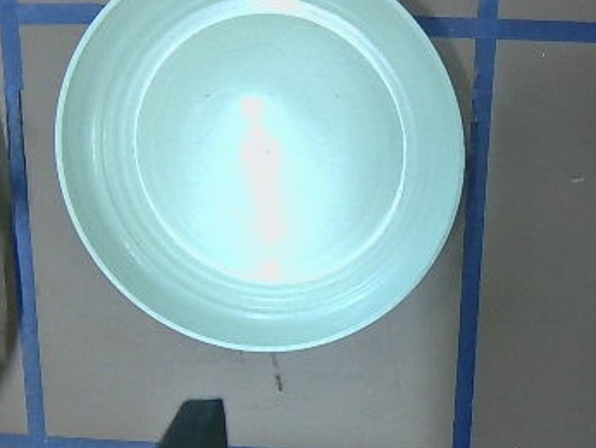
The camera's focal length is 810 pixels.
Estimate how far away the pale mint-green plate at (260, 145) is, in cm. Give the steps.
Real size ≈ 19.6 cm
Opposite edges: (55, 146), (462, 146)
Apparent size = 462 - 55 = 407 px
Depth = focal length × real size / apparent size = 810 × 19.6 / 407 = 39.0 cm
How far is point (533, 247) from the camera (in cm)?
41.9
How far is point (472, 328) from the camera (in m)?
0.43
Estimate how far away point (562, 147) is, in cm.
40.6
